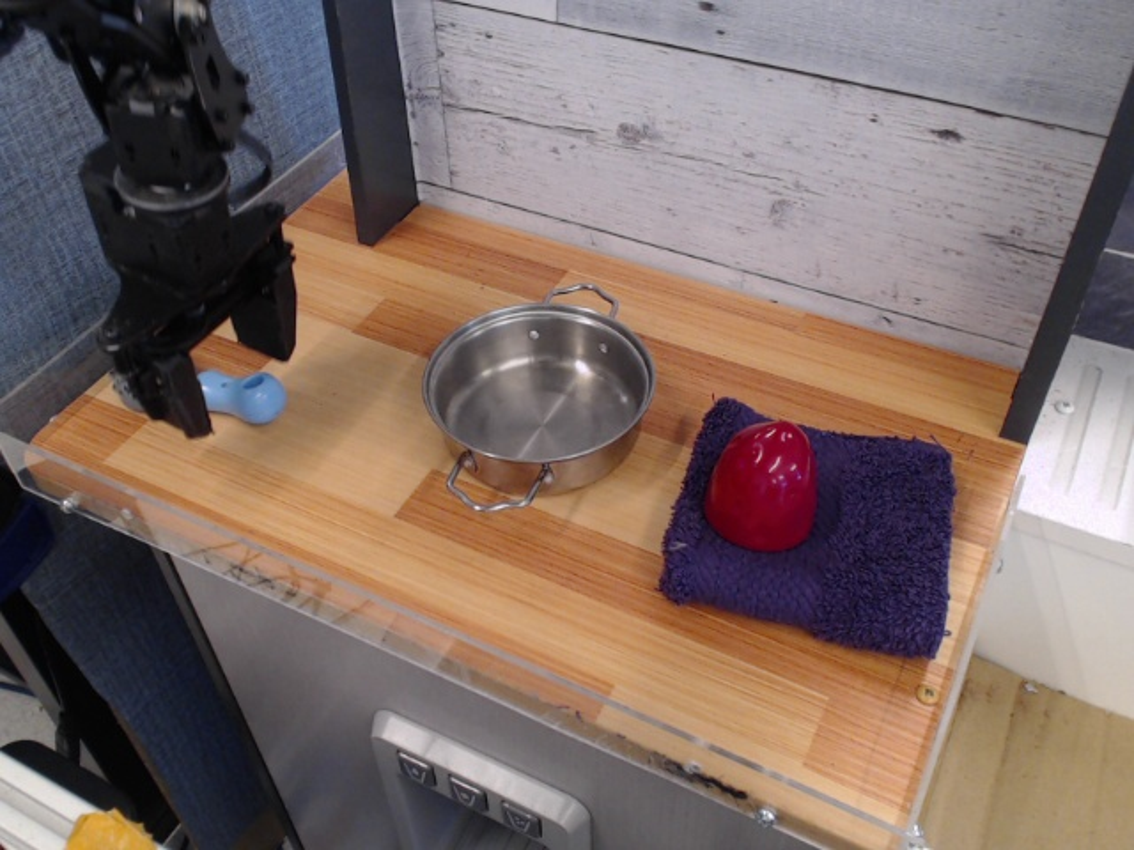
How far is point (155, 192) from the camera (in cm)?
38.5
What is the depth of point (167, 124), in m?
0.368
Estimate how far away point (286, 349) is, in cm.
48.5
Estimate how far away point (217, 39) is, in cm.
36.7
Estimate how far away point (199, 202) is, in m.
0.387
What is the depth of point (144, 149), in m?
0.376
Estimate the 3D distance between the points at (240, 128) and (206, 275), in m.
0.058
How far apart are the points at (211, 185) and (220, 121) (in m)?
0.024
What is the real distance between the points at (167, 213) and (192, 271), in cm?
3.0
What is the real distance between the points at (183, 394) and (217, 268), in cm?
5.2
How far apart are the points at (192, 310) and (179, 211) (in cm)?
6.1
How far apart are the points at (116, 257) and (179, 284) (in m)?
0.032
